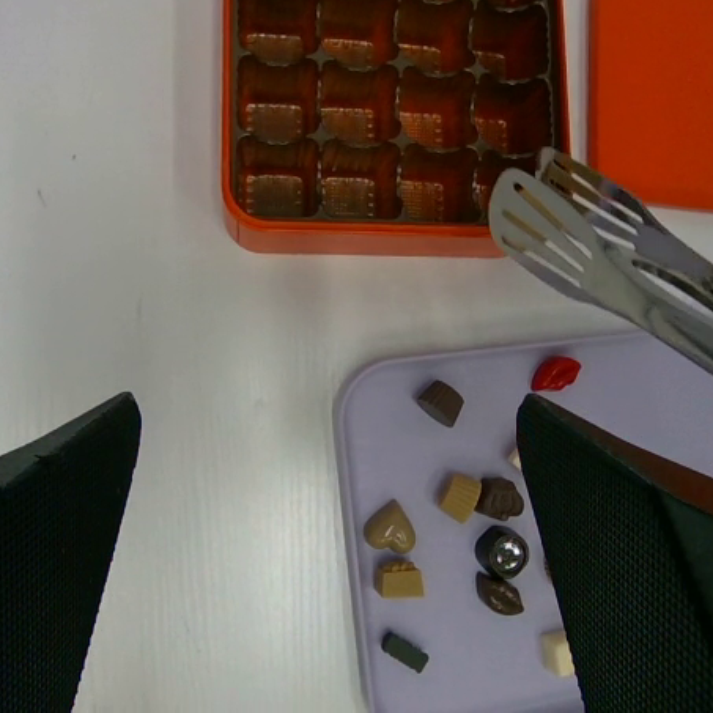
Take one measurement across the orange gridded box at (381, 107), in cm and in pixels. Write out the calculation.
Actual span ≈ 18.4 cm
Opposite edges: (224, 107), (565, 107)
Span in the image = 565 − 224 = 341 px
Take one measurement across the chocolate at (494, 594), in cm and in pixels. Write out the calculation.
Actual span ≈ 2.8 cm
Opposite edges: (477, 588), (522, 605)
Span in the image = √((522 − 477)² + (605 − 588)²) = 48 px
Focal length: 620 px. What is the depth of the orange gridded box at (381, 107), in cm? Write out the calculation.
Depth = focal length × actual span ÷ span in the image = 620 × 18.4 ÷ 341 = 33.5 cm
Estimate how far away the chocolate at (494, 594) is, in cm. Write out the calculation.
Depth = focal length × actual span ÷ span in the image = 620 × 2.8 ÷ 48 = 36.2 cm
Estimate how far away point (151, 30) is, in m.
0.357
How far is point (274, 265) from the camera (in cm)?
35.7
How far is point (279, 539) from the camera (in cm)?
34.5
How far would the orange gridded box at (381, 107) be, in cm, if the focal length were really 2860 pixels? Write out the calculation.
Depth = focal length × actual span ÷ span in the image = 2860 × 18.4 ÷ 341 = 154.3 cm
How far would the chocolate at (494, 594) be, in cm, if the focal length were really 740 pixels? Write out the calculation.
Depth = focal length × actual span ÷ span in the image = 740 × 2.8 ÷ 48 = 43.2 cm
